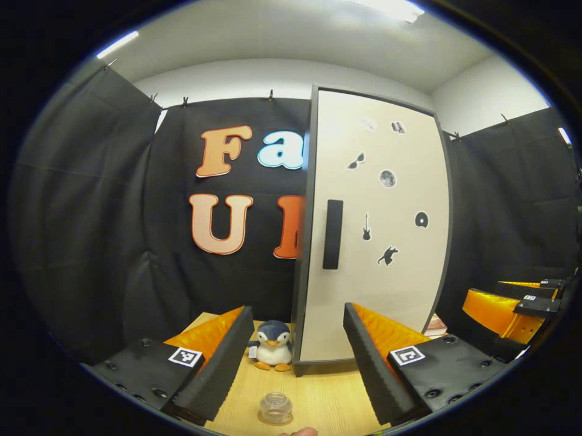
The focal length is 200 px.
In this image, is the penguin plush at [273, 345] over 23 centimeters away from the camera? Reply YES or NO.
YES

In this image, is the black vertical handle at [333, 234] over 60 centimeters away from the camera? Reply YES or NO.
NO

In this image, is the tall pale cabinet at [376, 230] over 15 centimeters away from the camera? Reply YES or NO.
YES

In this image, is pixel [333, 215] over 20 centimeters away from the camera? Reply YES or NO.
YES

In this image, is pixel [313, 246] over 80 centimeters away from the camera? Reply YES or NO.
NO

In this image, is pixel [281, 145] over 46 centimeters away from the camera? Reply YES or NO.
YES

